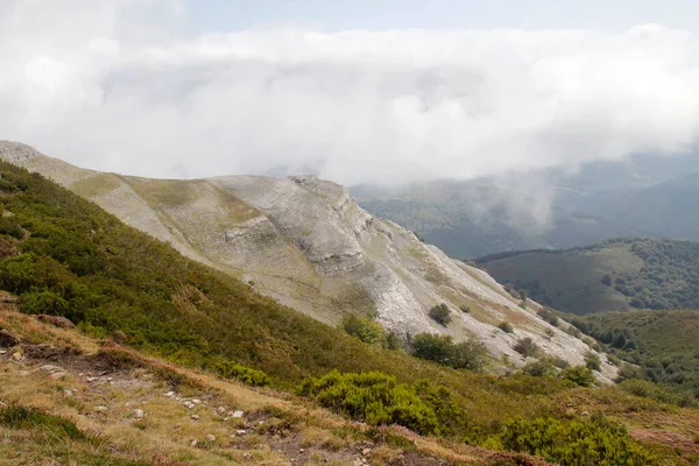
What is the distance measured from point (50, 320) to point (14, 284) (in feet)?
12.2

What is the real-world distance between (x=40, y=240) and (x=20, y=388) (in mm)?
14802

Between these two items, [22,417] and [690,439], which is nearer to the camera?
[22,417]

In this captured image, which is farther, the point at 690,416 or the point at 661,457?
the point at 690,416

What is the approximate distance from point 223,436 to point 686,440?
2863cm

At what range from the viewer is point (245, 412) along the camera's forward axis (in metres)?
14.9

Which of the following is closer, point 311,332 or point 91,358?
point 91,358

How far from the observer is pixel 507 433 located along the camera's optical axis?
64.5 feet

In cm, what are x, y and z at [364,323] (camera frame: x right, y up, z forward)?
(236, -1466, 6378)

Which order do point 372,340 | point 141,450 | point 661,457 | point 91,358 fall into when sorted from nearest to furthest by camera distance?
point 141,450, point 91,358, point 661,457, point 372,340

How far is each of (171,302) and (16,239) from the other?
9.55 metres

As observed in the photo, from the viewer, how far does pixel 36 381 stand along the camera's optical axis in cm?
1364

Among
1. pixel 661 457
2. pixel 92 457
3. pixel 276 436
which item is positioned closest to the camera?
pixel 92 457

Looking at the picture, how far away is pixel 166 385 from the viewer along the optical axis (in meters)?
16.0

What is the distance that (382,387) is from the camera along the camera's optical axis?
1816cm

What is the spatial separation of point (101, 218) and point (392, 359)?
29009 mm

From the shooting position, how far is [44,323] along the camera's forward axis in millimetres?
18188

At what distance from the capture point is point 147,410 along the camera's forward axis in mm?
13898

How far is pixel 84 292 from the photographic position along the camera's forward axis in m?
21.4

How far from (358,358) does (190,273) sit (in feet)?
49.5

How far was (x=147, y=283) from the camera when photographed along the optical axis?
2619cm

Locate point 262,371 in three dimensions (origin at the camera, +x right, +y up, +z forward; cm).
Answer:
(-525, -836, 2378)

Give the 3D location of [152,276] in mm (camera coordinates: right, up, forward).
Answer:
(-13807, -3055, 27469)
